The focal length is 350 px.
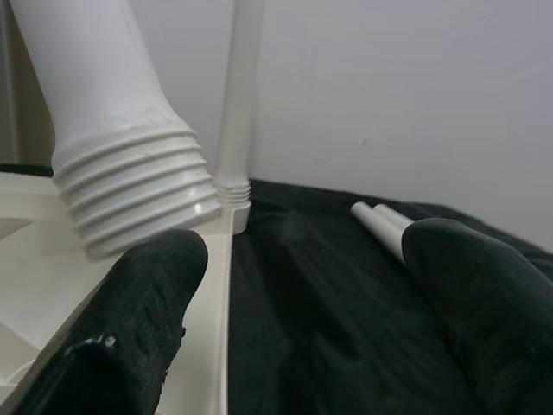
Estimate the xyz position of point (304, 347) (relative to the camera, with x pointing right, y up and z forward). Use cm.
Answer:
(1.7, -8.9, 21.1)

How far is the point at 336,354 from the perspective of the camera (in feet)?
0.679

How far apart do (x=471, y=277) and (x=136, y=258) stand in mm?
71

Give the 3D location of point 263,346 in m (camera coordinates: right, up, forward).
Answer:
(-0.007, -0.087, 0.208)

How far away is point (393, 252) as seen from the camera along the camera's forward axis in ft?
1.191

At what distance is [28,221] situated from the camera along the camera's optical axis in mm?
292

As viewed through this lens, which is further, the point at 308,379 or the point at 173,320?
the point at 308,379

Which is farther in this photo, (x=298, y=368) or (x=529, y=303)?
(x=298, y=368)

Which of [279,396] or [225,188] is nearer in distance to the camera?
[279,396]

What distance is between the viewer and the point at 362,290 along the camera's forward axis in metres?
0.282

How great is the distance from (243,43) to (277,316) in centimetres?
27.3

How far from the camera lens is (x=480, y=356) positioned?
0.068 metres

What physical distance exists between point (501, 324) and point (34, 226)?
1.061 feet

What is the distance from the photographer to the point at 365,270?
0.319m

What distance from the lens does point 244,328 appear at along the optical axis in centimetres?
22.2

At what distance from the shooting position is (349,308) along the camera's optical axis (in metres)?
0.254

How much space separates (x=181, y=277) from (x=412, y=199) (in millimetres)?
631

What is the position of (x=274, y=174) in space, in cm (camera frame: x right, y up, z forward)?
(-0.3, 4.5, 59.6)

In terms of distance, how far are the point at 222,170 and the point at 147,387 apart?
13.18 inches

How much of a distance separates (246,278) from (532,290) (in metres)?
0.240

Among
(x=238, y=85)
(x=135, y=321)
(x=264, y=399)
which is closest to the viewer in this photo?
(x=135, y=321)

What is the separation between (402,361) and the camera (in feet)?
0.670

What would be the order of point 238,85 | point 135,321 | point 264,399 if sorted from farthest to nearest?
point 238,85 > point 264,399 > point 135,321
